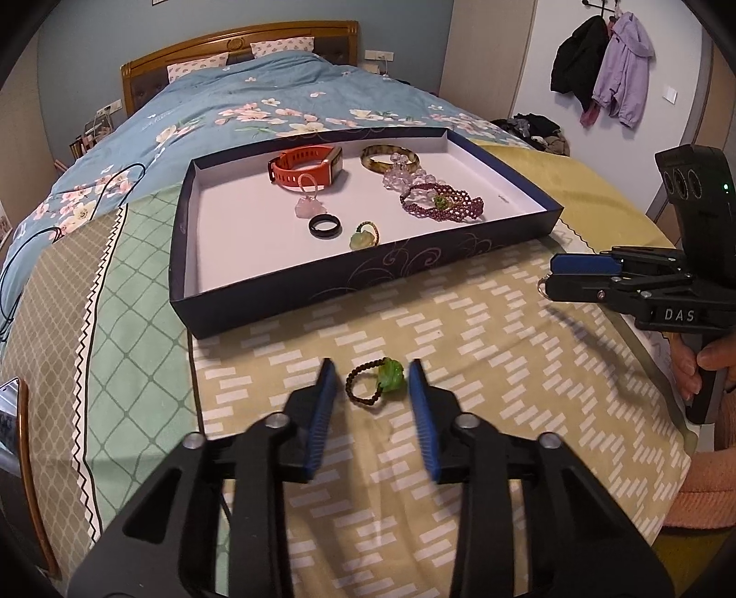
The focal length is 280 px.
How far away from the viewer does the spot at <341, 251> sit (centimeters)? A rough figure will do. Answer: 18 centimeters.
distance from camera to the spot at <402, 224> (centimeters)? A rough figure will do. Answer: 21 centimeters.
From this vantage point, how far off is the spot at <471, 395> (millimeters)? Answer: 128 millimeters.
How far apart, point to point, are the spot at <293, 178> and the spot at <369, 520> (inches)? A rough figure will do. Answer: 9 inches.
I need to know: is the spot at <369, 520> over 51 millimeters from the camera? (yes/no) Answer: Yes.
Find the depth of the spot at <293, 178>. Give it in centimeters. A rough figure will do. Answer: 22 centimeters.
